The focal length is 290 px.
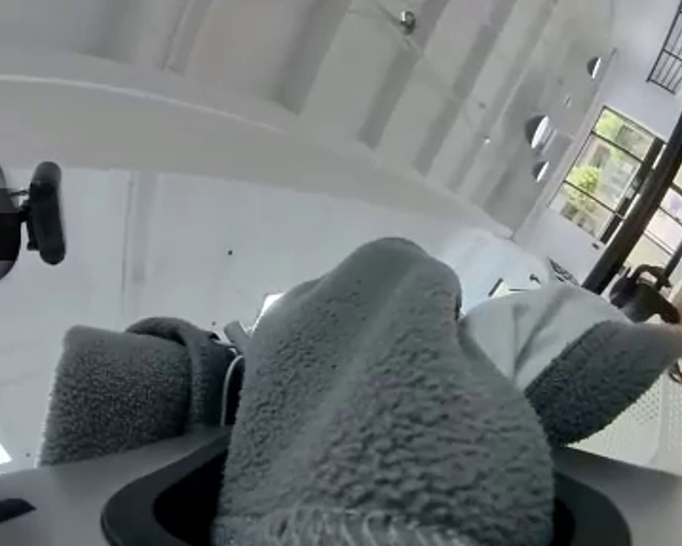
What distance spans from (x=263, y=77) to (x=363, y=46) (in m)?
1.12

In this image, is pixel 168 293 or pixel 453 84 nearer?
pixel 168 293

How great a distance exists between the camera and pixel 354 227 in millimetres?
4213

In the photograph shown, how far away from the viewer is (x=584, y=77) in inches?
165.89

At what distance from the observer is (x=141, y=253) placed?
198.4 centimetres

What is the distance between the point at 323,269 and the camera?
4271 mm

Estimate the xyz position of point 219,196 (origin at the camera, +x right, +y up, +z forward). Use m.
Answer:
(-1.058, 0.666, 2.381)

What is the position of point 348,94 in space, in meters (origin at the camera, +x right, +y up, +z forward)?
(0.063, 1.814, 2.671)

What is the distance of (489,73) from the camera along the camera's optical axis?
3.75 m

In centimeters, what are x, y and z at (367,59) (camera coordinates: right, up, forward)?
(24.8, 216.2, 255.2)

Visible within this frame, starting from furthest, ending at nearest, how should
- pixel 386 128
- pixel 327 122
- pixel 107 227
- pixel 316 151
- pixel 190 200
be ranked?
1. pixel 386 128
2. pixel 327 122
3. pixel 190 200
4. pixel 107 227
5. pixel 316 151

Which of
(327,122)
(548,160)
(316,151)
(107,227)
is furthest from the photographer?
(548,160)

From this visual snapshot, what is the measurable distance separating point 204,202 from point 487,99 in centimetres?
465.2

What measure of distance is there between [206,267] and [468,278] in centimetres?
490.7

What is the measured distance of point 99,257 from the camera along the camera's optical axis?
1713mm

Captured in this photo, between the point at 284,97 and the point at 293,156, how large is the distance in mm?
1643

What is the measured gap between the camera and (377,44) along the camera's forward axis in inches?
98.33

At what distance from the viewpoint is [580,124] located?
15.681 feet

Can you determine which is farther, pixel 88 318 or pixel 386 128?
pixel 386 128

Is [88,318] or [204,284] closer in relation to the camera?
[88,318]

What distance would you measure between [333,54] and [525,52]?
4.09 m

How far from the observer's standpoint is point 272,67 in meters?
2.03

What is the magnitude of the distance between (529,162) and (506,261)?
95.03 inches
